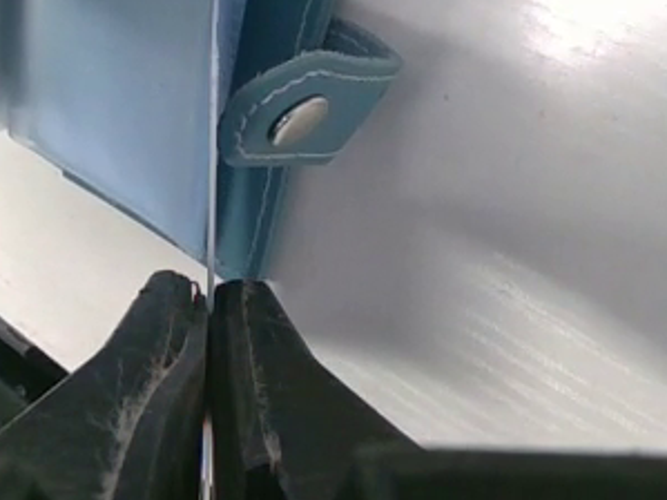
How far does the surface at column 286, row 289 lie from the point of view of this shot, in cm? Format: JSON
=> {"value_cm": 20.2}
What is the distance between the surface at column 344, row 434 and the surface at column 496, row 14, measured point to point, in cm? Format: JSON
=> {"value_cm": 8.9}
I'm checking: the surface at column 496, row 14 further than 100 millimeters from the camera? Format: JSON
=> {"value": true}
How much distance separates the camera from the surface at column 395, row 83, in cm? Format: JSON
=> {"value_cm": 16.8}
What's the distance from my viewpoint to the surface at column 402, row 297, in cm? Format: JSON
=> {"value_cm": 18.6}
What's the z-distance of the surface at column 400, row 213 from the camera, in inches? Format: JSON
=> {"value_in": 7.0}
